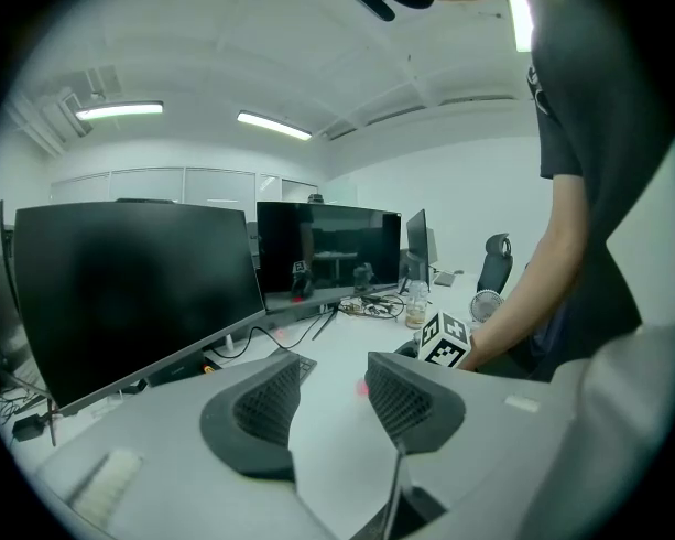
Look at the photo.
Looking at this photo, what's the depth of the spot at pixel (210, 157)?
6.5 ft

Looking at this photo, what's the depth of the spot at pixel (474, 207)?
6.3 ft

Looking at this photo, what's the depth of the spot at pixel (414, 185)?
8.0 ft

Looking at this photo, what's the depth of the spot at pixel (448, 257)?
7.3 ft

